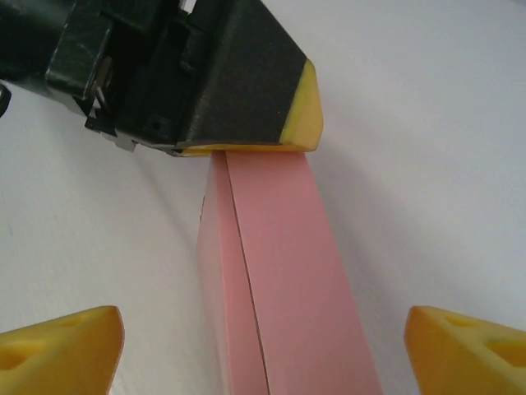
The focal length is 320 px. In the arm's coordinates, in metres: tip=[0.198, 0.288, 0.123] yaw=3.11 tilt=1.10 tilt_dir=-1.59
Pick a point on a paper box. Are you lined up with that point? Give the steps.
Paper box: at (279, 263)
Spot straight below the gripper: (268, 324)
Offset right in the picture ≈ 0.003 m
Offset up in the picture ≈ 0.020 m
Picture right, in the arm's axes = (cos(yaw), sin(yaw)) = (cos(3.11), sin(3.11)) = (-1.000, 0.032)
Picture up, in the arm's axes = (-sin(yaw), cos(yaw)) = (-0.032, -1.000)
Move = offset right × picture right + offset up × picture up = 0.003 × (-1.000, 0.032) + 0.020 × (-0.032, -1.000) = (-0.004, -0.020) m
New position = tip + move = (0.198, 0.288) + (-0.004, -0.020) = (0.194, 0.268) m
Length of the move = √((-0.004)² + (-0.020)²) = 0.02040 m
Lined up (within 0.02 m)? 0.02040 ≥ 0.02, so no
